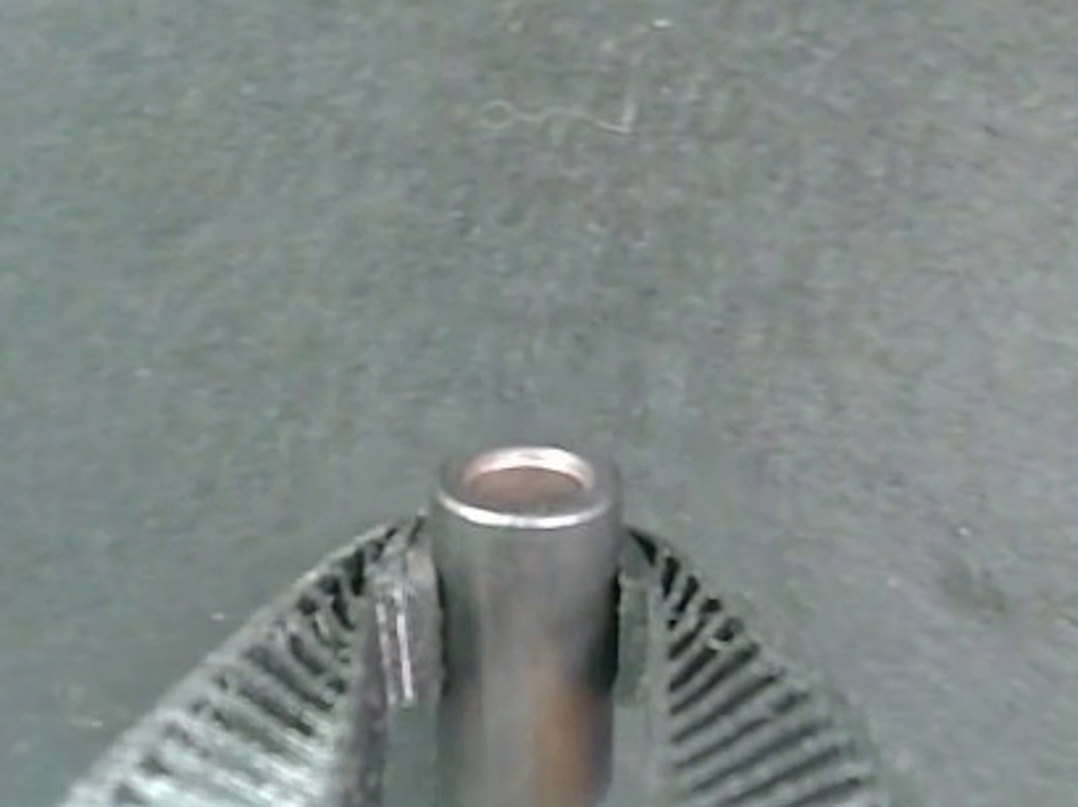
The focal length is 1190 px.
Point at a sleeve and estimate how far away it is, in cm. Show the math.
Location: (527, 658)
Opposite edges: (451, 645), (613, 632)
Apparent size = sqrt((613 - 451)**2 + (645 - 632)**2) = 163 px
True size ~ 1.7 cm
Depth = focal length * true size / apparent size = 1190 * 1.7 / 163 = 12.4 cm
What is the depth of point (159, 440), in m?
0.164
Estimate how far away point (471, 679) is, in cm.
12.2
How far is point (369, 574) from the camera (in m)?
0.117
